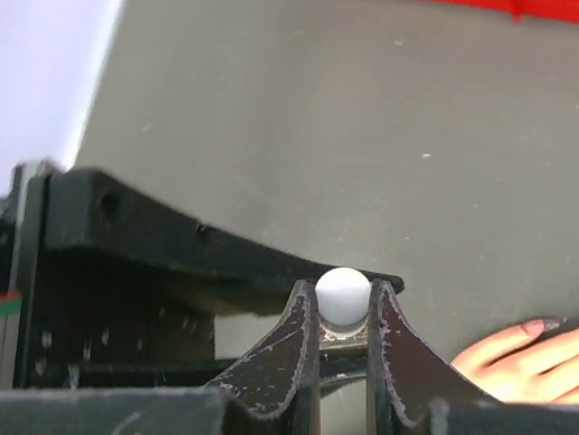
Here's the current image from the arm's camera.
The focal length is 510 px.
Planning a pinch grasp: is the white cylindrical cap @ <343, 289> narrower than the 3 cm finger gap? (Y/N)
Y

